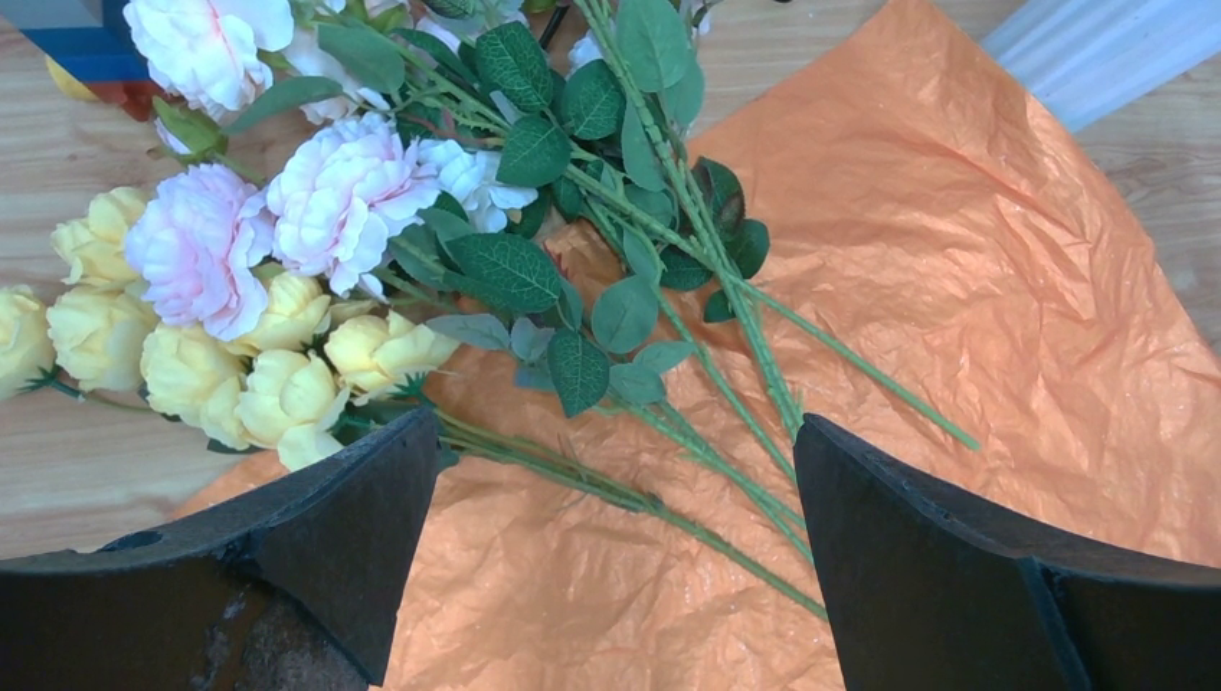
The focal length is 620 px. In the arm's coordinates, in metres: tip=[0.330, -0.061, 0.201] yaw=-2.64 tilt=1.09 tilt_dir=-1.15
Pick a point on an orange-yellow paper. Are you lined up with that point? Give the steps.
Orange-yellow paper: at (963, 248)
Where the gripper would land if it went straight down: (566, 450)
Error right in the image ≈ 0.230 m
Error up in the image ≈ 0.120 m
Image right, in the arm's axes = (cos(yaw), sin(yaw)) = (cos(-2.64), sin(-2.64)) = (-0.877, -0.481)
Image up, in the arm's axes = (-sin(yaw), cos(yaw)) = (0.481, -0.877)
Move = error right × image right + error up × image up = 0.230 × (-0.877, -0.481) + 0.120 × (0.481, -0.877) = (-0.144, -0.216) m
Target = tip + move = (0.330, -0.061) + (-0.144, -0.216) = (0.186, -0.277) m
Length of the move = √((-0.144)² + (-0.216)²) = 0.260 m
Lined up (within 0.02 m)? 0.260 ≥ 0.02, so no
